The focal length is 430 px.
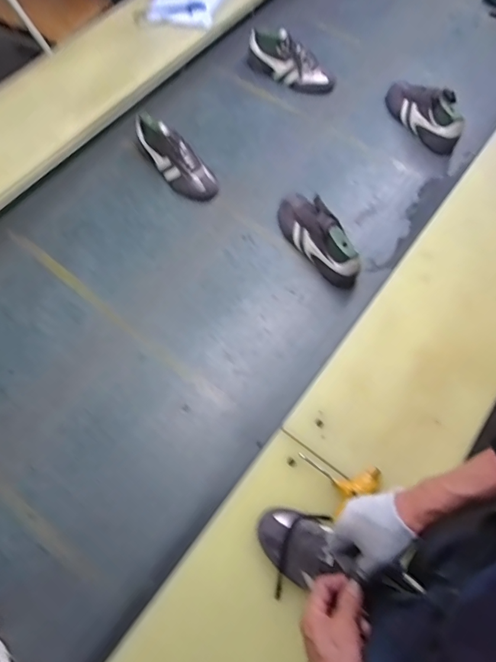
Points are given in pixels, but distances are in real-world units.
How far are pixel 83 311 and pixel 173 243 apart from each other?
0.236 m

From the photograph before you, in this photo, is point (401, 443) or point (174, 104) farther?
point (174, 104)

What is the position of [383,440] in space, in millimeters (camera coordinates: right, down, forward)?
(225, 181, 705)

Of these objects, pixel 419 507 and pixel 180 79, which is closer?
pixel 419 507

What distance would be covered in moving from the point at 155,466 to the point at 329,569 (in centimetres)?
34.6

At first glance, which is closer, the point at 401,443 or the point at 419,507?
the point at 419,507

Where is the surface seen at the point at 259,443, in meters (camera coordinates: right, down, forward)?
(0.020, 0.199, 0.755)

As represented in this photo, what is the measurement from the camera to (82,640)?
660 millimetres

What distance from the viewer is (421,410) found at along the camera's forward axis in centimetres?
72.3

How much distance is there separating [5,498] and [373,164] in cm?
101.6

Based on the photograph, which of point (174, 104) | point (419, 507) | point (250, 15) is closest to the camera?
point (419, 507)

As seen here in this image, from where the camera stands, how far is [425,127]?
101.1 centimetres

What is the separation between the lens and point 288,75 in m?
1.092

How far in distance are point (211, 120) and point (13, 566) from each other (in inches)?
39.66

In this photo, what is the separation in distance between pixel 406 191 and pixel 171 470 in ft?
2.563

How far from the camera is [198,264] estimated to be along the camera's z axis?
90.4 cm

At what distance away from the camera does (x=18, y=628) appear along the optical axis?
641 mm

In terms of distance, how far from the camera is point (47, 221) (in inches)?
36.65

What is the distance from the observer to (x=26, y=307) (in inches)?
33.41

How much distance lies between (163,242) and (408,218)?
0.537 metres

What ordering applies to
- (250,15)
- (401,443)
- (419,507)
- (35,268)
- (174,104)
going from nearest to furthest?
(419,507) < (401,443) < (35,268) < (174,104) < (250,15)

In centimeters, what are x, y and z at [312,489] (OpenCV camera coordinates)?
(10.1, 24.8, 66.7)

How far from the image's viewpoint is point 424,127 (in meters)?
1.011
